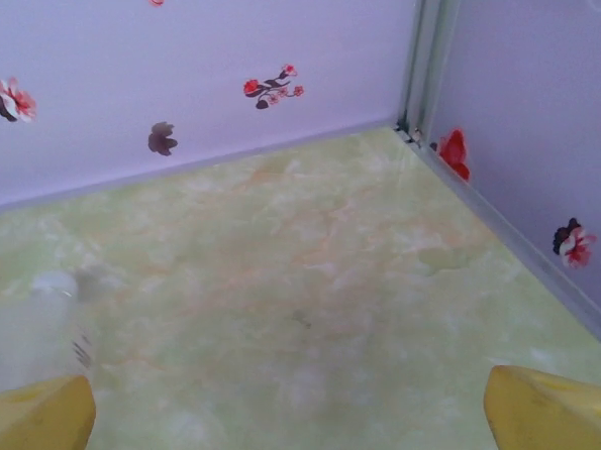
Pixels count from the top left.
After going 29 cm forward, am I still short of the bottle?
=> No
Side offset from my fingertips to the bottle? Reply in plain English.
=> Measured left/right from the fingertips, the bottle sits 18.5 cm to the left.
